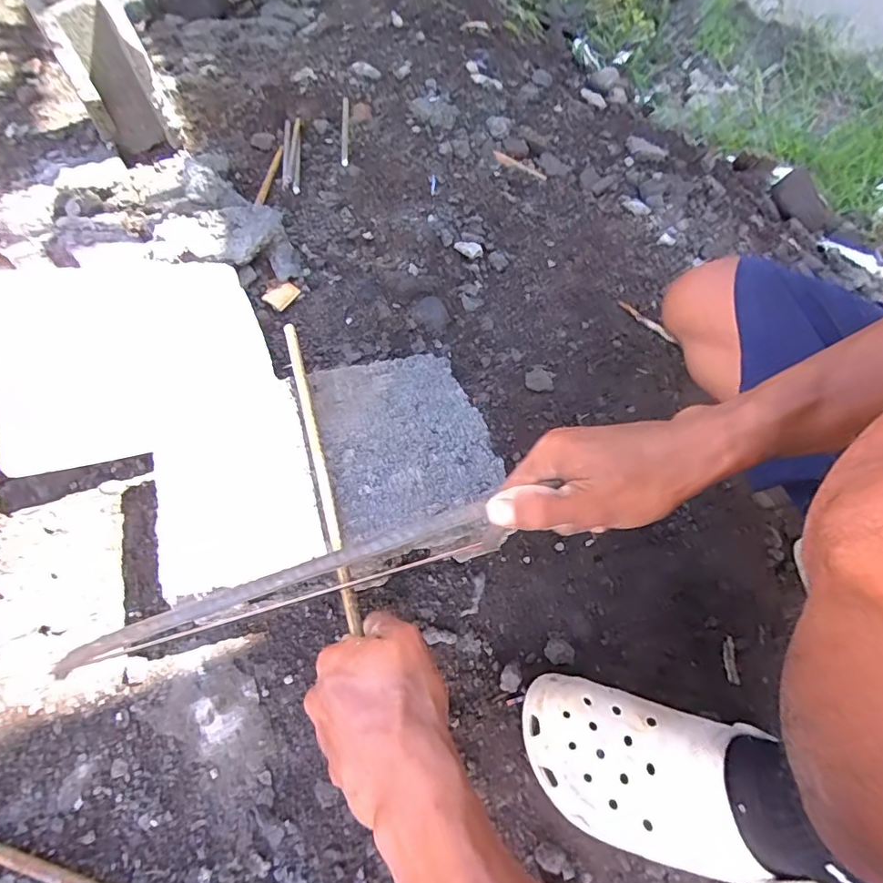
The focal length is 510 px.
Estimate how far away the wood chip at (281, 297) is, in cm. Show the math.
Endpoints: (269, 308), (294, 283)
True span ≈ 4.5 cm
Span in pixels = √((294 − 269)² + (308 − 283)²) = 35 px
Depth = focal length × true span ÷ span in pixels = 510 × 4.5 ÷ 35 = 65.6 cm
